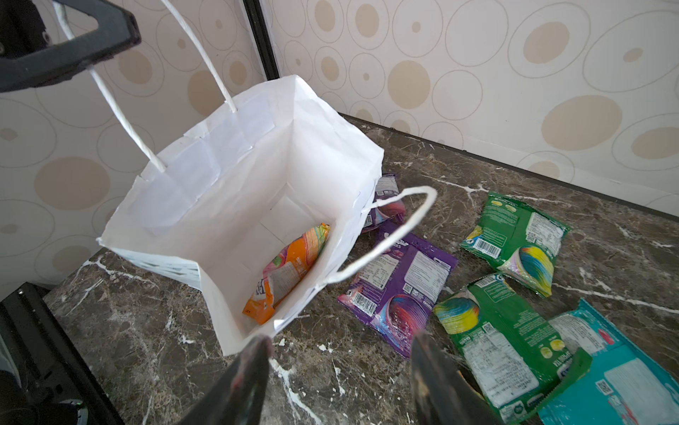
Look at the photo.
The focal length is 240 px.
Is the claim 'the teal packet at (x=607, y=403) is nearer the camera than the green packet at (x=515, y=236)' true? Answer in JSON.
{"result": "yes"}
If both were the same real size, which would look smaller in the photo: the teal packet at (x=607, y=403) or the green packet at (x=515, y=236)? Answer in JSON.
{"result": "the green packet"}
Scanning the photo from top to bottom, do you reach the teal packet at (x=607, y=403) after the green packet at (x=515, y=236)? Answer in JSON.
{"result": "yes"}
